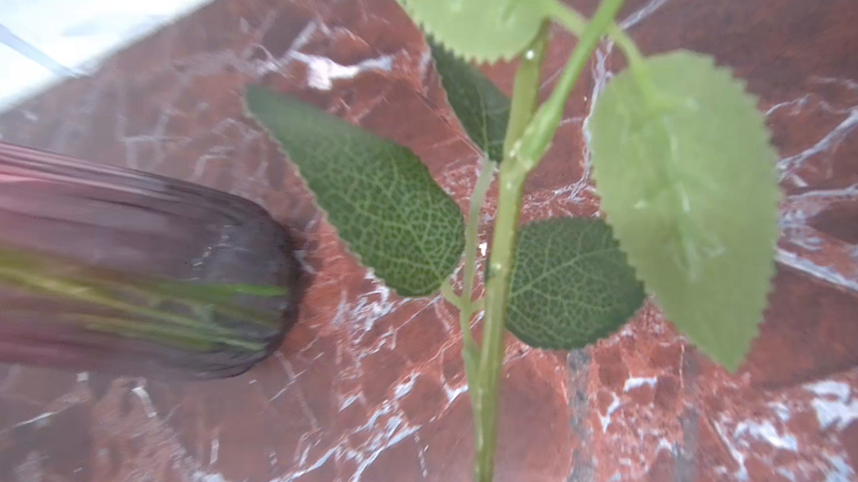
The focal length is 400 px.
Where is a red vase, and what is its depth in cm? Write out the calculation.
Pixel: (95, 267)
Edge pixels: (94, 369), (116, 168)
Span in the image = √((116 - 94)² + (369 - 168)²) = 202 px
True span ≈ 8.4 cm
Distance = focal length · true span / span in the image = 400 · 8.4 / 202 = 16.6 cm
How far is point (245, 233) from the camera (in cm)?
21.3
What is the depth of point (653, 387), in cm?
18.3
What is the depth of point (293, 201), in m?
0.26
